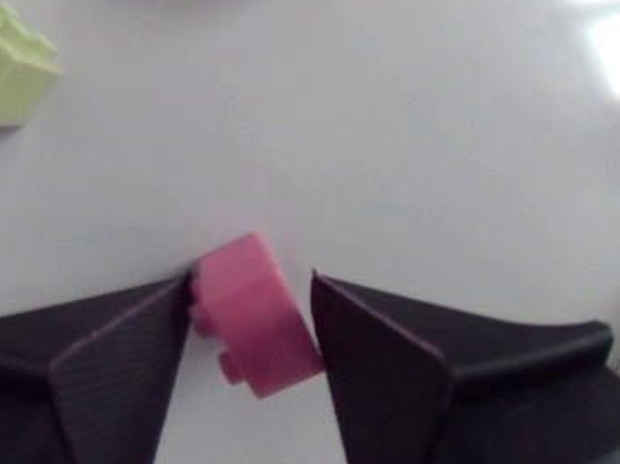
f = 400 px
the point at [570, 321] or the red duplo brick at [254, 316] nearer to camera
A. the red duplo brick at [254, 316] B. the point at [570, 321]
A.
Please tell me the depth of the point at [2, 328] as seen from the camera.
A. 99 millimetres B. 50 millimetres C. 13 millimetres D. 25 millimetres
B.
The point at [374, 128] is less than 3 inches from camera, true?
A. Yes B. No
B.
